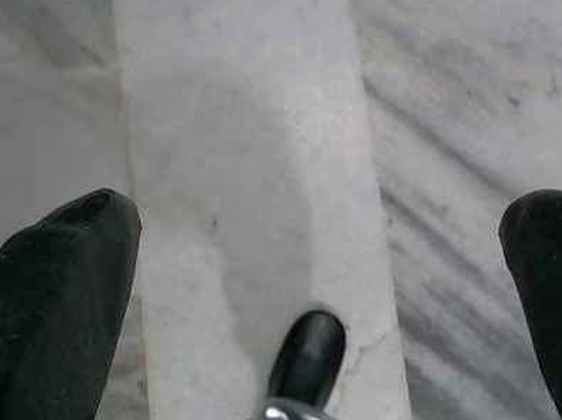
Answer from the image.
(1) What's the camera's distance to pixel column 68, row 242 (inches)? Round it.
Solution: ~3 inches
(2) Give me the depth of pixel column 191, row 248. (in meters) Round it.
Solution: ~0.66 meters
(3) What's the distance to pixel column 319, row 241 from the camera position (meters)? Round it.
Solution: ~0.65 meters
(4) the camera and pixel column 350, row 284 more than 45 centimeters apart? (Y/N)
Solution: Y
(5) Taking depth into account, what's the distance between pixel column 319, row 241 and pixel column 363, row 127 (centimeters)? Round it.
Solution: ~14 centimeters
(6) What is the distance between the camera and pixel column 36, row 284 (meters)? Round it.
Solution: ~0.07 meters
